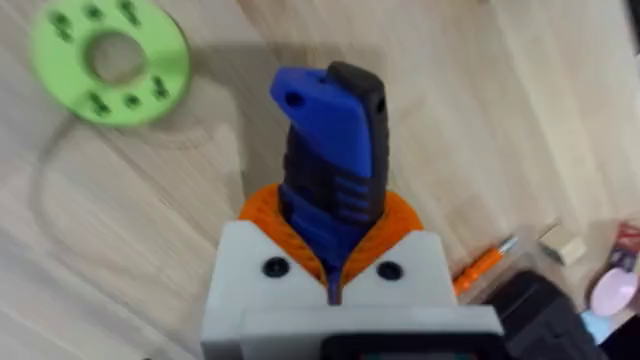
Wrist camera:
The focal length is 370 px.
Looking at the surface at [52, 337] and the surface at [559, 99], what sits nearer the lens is the surface at [52, 337].
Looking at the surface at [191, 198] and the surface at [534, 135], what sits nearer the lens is the surface at [191, 198].
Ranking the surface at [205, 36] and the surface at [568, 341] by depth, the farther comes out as the surface at [568, 341].
